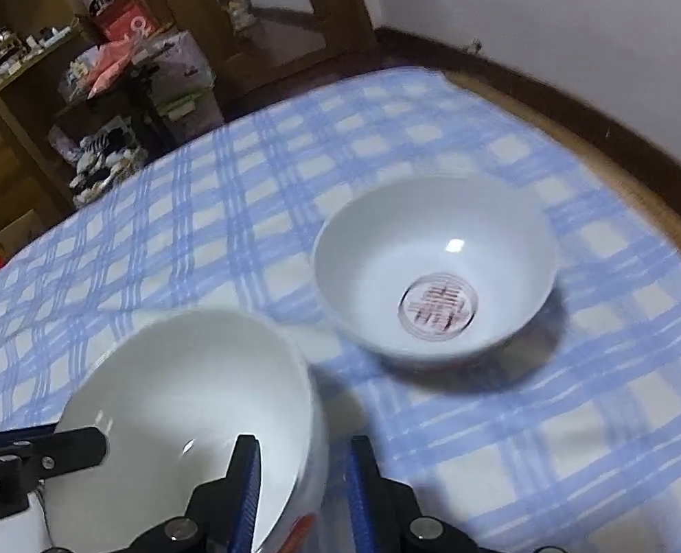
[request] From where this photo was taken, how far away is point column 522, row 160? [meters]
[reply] 0.305 meters.
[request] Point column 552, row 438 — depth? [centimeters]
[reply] Looks like 15.8 centimeters.
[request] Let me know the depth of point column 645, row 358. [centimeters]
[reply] About 17.4 centimeters.
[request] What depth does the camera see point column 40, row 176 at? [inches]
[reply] Somewhere near 46.7 inches.
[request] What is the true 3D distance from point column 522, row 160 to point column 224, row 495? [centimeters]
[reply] 31.4 centimeters or so.
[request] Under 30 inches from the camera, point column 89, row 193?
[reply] No
